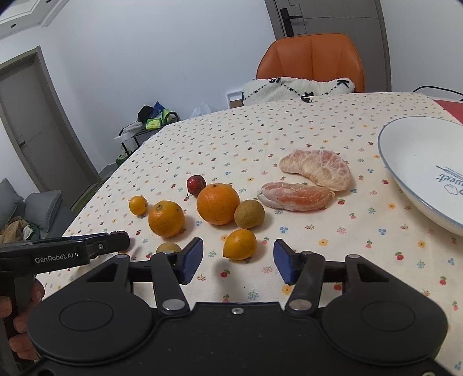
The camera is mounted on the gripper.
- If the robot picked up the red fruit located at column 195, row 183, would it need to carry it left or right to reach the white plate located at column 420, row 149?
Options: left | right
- right
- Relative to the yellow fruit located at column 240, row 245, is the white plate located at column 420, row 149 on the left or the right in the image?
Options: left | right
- right
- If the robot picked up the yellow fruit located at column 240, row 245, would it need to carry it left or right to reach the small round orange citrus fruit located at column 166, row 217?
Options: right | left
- left
